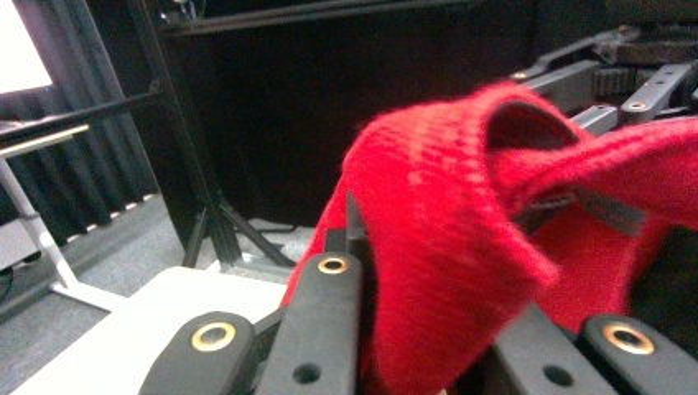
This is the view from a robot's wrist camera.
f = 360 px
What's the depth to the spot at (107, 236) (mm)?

2047 millimetres

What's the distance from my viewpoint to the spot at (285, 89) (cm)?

128.0 centimetres

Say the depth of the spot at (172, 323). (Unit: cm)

49.6 centimetres

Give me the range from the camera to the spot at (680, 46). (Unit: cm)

16.2 centimetres

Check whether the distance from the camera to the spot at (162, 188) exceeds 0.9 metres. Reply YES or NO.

YES

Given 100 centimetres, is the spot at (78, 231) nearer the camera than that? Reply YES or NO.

NO

